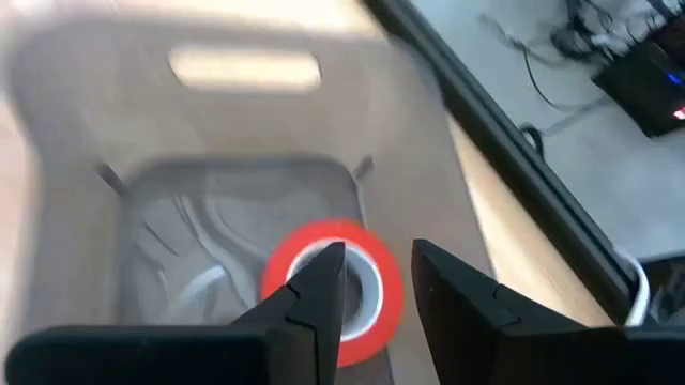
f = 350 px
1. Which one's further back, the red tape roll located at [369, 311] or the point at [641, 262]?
the point at [641, 262]
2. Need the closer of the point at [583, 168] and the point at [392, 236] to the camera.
the point at [392, 236]
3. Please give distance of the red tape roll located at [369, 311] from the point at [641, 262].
21.8 cm
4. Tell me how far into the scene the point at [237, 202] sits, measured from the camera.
18.2 cm
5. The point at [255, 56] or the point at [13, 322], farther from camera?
the point at [255, 56]
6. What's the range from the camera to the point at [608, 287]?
21.1 cm
